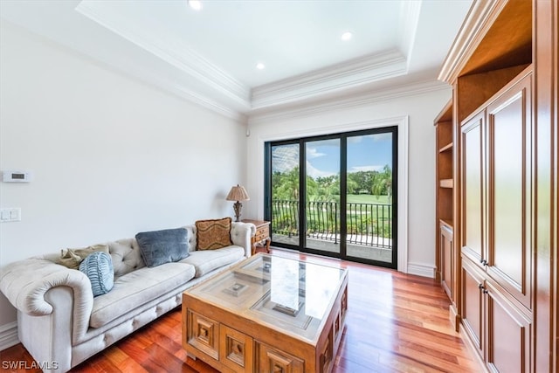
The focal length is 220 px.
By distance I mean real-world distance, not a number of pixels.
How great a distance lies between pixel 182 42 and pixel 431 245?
13.7 feet

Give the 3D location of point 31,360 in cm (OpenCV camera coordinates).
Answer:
(-184, 128, 161)

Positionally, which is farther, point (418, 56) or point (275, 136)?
point (275, 136)

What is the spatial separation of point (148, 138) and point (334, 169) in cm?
289

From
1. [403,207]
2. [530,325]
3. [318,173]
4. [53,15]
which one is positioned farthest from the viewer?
[318,173]

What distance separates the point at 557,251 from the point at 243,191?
3.52 meters

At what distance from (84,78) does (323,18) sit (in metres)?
2.56

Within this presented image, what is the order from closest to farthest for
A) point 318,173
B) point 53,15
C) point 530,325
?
point 530,325 → point 53,15 → point 318,173

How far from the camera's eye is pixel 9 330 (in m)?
1.77

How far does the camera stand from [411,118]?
10.3ft

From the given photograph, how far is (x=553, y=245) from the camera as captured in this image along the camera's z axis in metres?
0.87

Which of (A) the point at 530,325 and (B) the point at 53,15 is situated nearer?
(A) the point at 530,325

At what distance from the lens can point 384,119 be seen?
3.28m

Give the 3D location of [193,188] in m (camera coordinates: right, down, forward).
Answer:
(-1.38, 0.03, 3.49)

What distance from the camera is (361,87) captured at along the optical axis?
3.17 metres

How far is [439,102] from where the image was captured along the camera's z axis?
2980 mm

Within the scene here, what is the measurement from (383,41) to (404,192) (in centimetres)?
199

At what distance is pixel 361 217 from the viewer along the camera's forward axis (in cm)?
371

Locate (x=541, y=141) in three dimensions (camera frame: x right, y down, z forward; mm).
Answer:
(1133, -196, 940)

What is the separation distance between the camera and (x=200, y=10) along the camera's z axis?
212 centimetres

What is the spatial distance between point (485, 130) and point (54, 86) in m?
3.64

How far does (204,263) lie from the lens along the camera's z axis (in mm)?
2516

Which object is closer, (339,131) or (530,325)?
(530,325)
